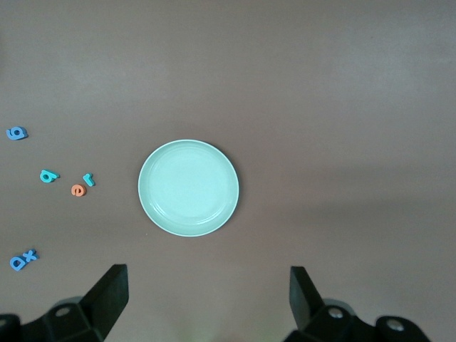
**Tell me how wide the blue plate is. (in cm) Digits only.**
19.7

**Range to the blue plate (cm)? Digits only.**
56.1

